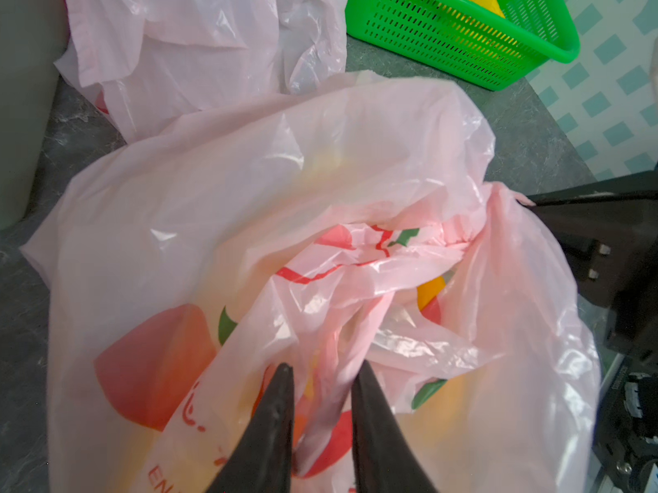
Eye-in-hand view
please estimate depth for the spot at (449, 168)
[A] 23 cm [B] 11 cm
B
Which one is closer to the lens, the spot at (475, 85) or the spot at (330, 38), in this image?
[A] the spot at (330, 38) [B] the spot at (475, 85)
A
Judge whether the spot at (501, 91) lies more than 40 cm away from the camera.
[A] Yes [B] No
A
